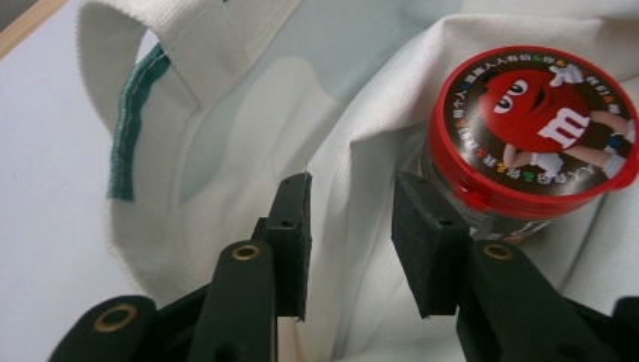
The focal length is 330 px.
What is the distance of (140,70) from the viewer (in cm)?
7.6

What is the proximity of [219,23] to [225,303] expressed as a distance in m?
0.087

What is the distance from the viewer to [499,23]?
0.490ft

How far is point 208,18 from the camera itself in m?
0.100

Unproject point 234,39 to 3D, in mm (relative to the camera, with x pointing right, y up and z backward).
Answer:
(-29, 48, -112)

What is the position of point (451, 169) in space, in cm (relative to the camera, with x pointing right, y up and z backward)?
(4.7, 0.4, -11.6)

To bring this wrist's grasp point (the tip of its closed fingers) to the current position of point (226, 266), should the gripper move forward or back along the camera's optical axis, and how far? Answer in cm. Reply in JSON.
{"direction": "back", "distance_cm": 4.8}

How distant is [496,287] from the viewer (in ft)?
0.192

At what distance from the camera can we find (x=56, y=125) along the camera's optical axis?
0.245 m

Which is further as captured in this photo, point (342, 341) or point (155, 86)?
point (342, 341)

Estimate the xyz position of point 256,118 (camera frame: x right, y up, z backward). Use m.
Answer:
(-0.039, 0.039, -0.205)

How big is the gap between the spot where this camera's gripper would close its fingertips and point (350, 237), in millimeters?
59

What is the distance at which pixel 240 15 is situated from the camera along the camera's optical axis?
11.0 cm

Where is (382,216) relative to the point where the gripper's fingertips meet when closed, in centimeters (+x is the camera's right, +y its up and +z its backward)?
(2.4, -1.1, -6.2)

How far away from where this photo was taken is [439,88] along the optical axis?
0.153m

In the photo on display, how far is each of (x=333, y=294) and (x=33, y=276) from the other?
7.46 inches

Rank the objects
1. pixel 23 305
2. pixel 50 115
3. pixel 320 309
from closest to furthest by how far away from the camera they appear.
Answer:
1. pixel 320 309
2. pixel 23 305
3. pixel 50 115

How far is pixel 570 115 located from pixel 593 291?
8.1cm

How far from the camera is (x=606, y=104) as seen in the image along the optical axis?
0.357ft

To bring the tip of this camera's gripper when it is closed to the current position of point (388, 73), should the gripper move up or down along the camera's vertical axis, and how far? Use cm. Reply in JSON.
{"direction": "up", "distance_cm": 5.4}

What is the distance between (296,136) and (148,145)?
11.1cm

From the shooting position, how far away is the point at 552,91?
11.3cm

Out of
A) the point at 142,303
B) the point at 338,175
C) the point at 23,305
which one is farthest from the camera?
the point at 23,305

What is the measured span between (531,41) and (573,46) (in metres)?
0.021

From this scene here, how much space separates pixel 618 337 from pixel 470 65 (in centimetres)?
9.8

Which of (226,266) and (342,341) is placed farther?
(342,341)

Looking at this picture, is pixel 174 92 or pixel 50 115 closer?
pixel 174 92
